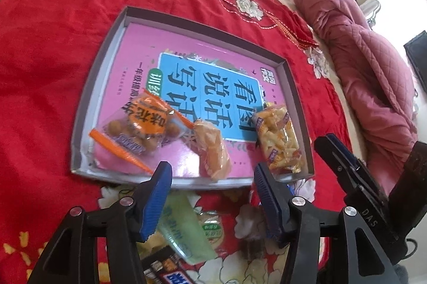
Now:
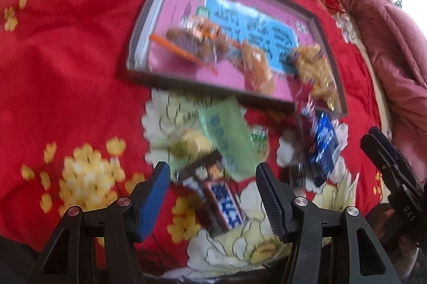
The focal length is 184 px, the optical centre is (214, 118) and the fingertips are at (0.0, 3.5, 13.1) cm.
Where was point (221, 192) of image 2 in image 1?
[177, 279]
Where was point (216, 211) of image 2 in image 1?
out of view
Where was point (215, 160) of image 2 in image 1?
[169, 255]
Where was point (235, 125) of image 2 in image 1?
[187, 216]
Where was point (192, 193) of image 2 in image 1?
[151, 279]
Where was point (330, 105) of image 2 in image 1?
[295, 170]
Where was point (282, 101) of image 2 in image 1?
[238, 182]
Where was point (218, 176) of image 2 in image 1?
[172, 267]
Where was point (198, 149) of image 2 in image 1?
[151, 245]
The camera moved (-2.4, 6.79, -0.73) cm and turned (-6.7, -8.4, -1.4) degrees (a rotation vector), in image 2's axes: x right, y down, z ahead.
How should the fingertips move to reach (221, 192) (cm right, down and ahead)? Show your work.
Match in image 1: (177, 279)
Lens distortion: too large to triangulate
Estimated depth ≈ 14.0 cm
Right of the camera ≈ 0.5 cm
Down from the camera ≈ 6.0 cm
From the fingertips = (right, down, depth) − fingertips = (0.5, 6.0, 14.0) − (0.0, 3.5, 13.1) = (0.5, 2.5, 0.9) cm
Would the fingertips close on that exact spot? no
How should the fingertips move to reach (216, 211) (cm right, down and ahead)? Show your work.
Match in image 1: out of view, so can't triangulate
Estimated depth ≈ 13.7 cm
Right of the camera ≈ 0.1 cm
Down from the camera ≈ 7.6 cm
From the fingertips = (right, down, depth) − fingertips = (0.1, 7.6, 13.7) − (0.0, 3.5, 13.1) = (0.1, 4.1, 0.6) cm
Would the fingertips close on that exact spot? no
